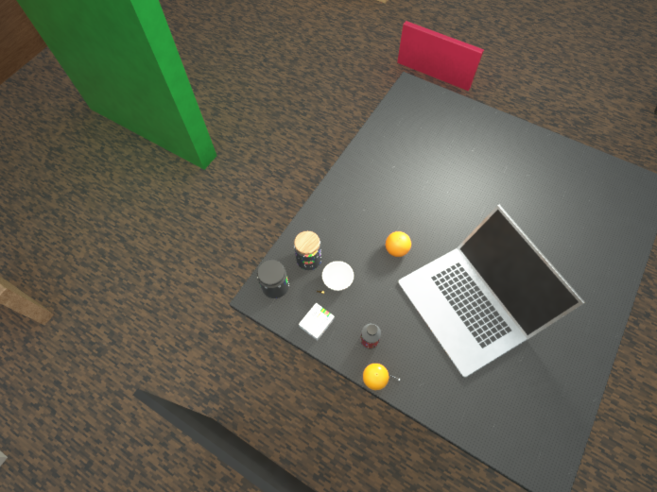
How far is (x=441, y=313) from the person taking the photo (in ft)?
4.370

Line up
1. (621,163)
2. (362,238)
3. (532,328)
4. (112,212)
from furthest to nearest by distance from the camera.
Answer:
(112,212)
(621,163)
(362,238)
(532,328)

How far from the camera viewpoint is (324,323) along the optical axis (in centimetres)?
130.4

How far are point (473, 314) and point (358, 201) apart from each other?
1.770ft

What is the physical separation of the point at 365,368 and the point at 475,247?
0.516m

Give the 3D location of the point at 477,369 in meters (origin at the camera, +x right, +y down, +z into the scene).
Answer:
(0.433, 0.359, 1.253)

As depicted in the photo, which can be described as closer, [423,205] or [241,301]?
[241,301]

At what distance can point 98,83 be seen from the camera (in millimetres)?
2264

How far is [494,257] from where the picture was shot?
52.07 inches

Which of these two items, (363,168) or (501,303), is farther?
(363,168)

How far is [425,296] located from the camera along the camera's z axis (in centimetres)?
135.7

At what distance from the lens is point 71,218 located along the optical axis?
2281mm

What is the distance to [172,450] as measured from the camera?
1.760 m

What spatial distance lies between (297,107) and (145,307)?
1434mm

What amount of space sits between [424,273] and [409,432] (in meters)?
0.788

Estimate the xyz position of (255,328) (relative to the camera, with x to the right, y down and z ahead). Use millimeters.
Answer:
(-335, 381, 1996)

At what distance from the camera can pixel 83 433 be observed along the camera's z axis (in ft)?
5.885
